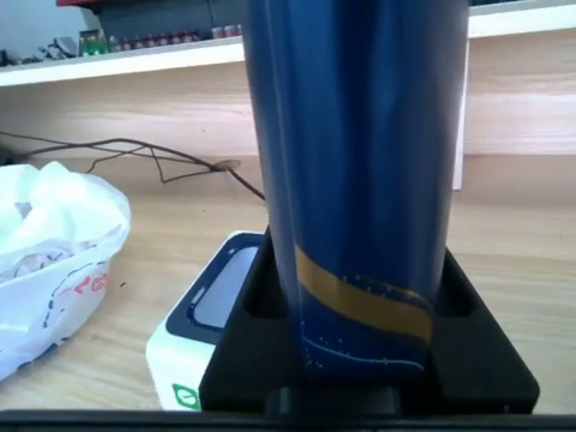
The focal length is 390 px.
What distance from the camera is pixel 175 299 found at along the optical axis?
0.34 m

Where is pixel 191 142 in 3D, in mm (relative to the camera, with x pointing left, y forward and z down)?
(155, 650, -120)

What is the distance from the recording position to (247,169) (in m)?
0.57

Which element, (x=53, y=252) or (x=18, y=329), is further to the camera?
(x=53, y=252)

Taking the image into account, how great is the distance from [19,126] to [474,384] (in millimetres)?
938

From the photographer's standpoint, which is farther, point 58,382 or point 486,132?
point 486,132

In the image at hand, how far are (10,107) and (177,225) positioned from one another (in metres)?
0.55

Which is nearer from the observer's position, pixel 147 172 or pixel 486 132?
pixel 486 132

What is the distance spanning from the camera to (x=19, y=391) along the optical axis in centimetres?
28.5

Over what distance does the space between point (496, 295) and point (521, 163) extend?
228 millimetres

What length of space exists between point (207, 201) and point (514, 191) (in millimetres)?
353

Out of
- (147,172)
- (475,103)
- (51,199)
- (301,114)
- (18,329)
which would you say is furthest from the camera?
(147,172)

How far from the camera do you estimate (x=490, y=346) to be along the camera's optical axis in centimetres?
6.9

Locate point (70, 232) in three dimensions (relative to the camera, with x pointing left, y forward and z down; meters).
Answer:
(0.173, 0.327, 0.013)

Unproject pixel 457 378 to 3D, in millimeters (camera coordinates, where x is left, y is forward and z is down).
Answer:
(-29, 64, 27)

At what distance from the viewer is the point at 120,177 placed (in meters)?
0.63

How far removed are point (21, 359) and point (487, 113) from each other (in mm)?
502

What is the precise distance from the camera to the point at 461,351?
0.07 m

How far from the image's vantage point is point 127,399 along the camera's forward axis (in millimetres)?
262

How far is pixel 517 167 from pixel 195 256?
14.39 inches

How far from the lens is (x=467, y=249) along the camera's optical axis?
1.066 feet

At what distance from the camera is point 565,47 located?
0.38 meters

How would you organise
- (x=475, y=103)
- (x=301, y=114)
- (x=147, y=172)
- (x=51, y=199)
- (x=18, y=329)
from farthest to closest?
(x=147, y=172), (x=475, y=103), (x=51, y=199), (x=18, y=329), (x=301, y=114)
